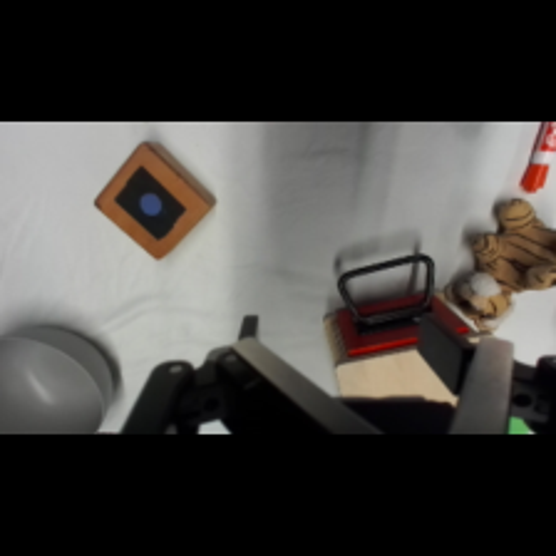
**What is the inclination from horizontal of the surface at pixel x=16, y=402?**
40 deg

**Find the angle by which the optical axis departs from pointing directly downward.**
20 deg

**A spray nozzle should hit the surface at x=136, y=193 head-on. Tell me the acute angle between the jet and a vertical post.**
2 deg

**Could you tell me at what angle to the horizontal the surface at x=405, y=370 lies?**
2 deg

